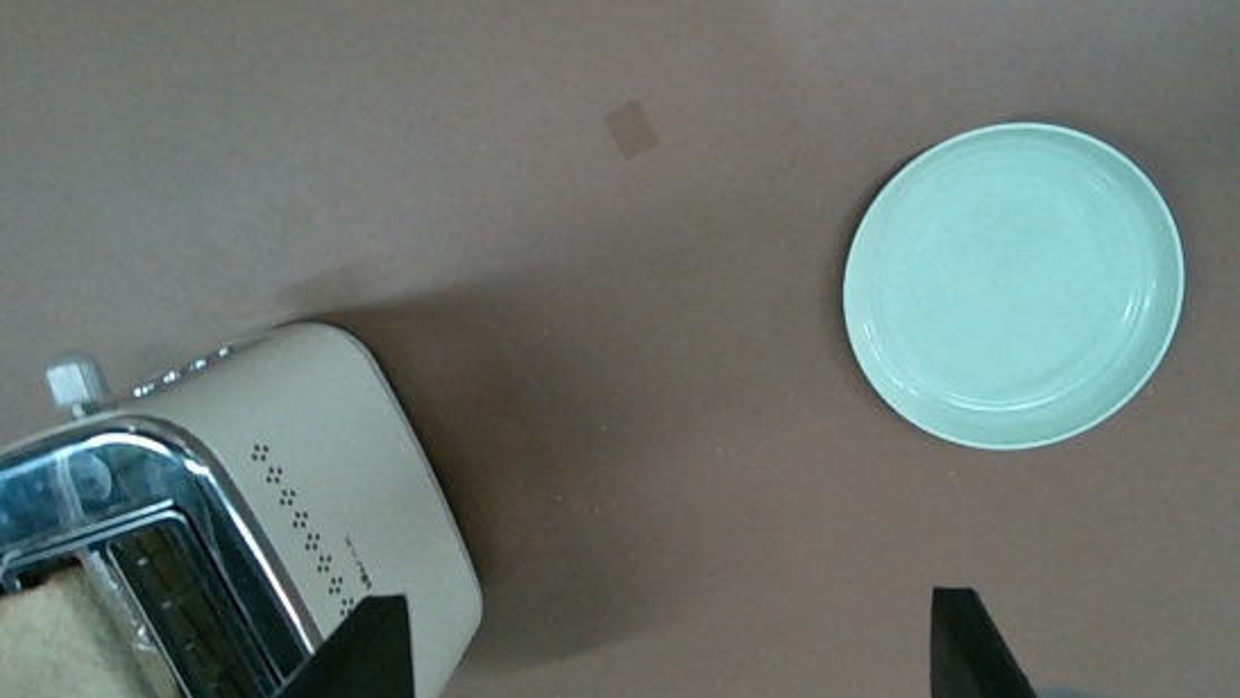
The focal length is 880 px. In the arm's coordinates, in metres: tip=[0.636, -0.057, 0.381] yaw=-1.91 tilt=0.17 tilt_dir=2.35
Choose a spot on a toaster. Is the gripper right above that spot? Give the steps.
Toaster: pixel (250, 495)
Going straight down, the gripper lands at: (763, 228)
Error right in the picture: about -0.240 m
Error up in the picture: about -0.097 m
Picture right, in the arm's axes = (cos(yaw), sin(yaw)) = (cos(-1.91), sin(-1.91)) = (-0.333, -0.943)
Picture up, in the arm's axes = (-sin(yaw), cos(yaw)) = (0.943, -0.333)
Move = error right * picture right + error up * picture up = -0.240 * (-0.333, -0.943) + (-0.097) * (0.943, -0.333) = (-0.012, 0.259) m
New position = tip + move = (0.636, -0.057) + (-0.012, 0.259) = (0.624, 0.202) m
Length of the move = sqrt((-0.012)^2 + 0.259^2) = 0.259 m
Lined up (within 0.02 m)? 0.259 >= 0.02, so no
